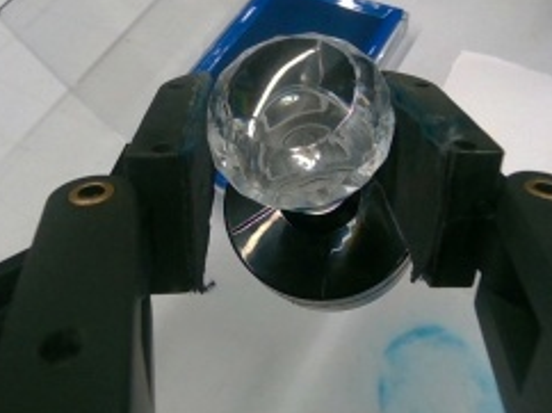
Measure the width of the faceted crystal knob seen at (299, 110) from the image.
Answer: 0.035 m.
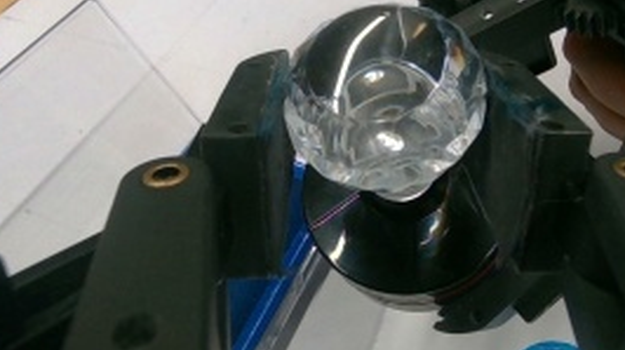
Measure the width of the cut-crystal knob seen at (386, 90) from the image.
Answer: 0.036 m.
